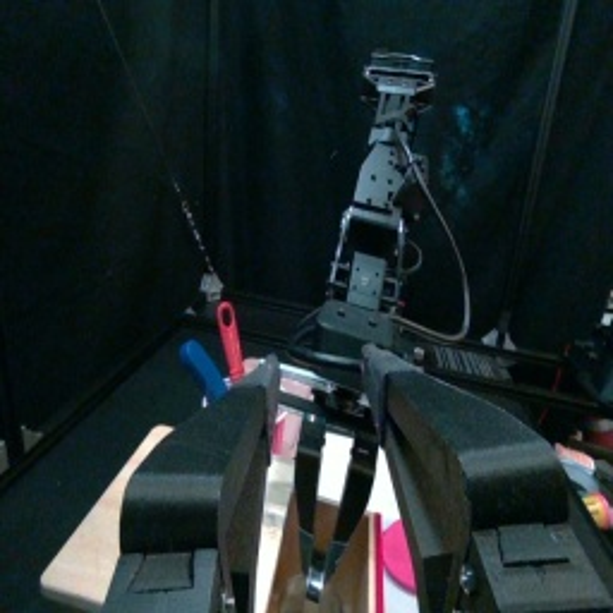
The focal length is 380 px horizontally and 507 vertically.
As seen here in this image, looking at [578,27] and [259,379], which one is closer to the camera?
[259,379]

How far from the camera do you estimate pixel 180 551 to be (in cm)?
7.0

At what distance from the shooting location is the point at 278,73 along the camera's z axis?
0.666 meters

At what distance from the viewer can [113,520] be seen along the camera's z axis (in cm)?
22.6

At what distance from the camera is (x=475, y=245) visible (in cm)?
67.8

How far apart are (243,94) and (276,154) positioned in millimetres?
99

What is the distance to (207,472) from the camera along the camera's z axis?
75 millimetres

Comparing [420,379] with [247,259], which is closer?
[420,379]

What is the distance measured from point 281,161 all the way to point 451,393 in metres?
0.643

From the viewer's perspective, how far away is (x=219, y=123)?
67.8 cm

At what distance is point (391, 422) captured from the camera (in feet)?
0.395

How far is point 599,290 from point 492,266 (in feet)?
0.600

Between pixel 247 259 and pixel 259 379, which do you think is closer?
pixel 259 379

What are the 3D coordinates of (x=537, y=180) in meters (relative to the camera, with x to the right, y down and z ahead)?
(0.394, -0.162, 0.632)

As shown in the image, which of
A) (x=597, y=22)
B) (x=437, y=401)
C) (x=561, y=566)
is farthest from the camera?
(x=597, y=22)

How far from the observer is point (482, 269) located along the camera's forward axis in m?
0.682

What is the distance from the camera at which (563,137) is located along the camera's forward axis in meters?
0.619

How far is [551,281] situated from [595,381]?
0.519 ft

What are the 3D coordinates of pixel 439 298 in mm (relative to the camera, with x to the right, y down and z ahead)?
(261, -13, 733)

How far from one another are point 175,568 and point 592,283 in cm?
78.8

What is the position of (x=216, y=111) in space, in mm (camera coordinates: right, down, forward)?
(-162, -265, 673)

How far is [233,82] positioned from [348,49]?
0.209m

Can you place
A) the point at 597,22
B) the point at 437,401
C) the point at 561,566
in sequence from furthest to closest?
the point at 597,22
the point at 437,401
the point at 561,566
